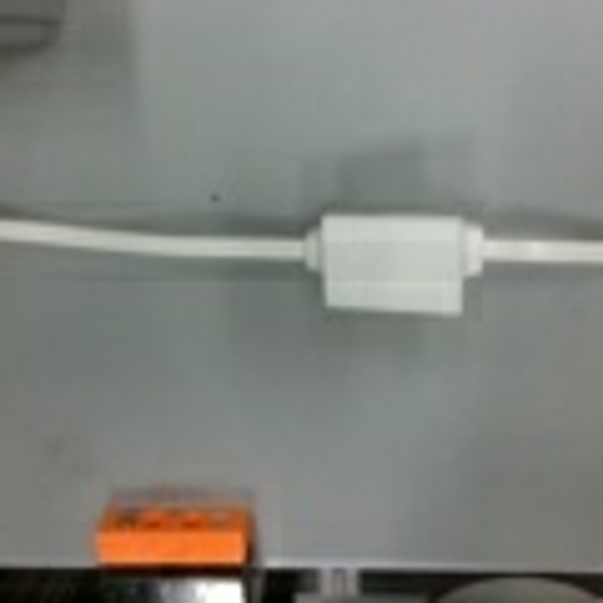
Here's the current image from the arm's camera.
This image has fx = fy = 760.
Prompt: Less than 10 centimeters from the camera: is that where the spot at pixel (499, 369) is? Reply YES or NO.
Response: NO.

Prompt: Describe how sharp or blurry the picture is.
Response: Blurry and low resolution

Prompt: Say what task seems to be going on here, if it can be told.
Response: Unclear, perhaps handling a white cable

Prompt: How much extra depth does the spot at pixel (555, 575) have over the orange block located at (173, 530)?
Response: Approximately 13.9 centimeters.

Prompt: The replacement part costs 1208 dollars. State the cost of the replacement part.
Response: 1208 dollars

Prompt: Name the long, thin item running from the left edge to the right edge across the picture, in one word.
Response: cable

